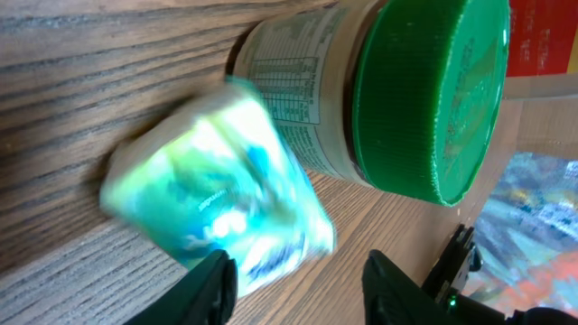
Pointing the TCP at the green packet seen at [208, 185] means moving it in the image up.
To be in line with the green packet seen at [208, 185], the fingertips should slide 0.024 meters left.
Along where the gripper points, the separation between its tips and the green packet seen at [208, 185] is 0.008 meters.
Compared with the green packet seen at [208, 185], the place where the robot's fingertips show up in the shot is lower.
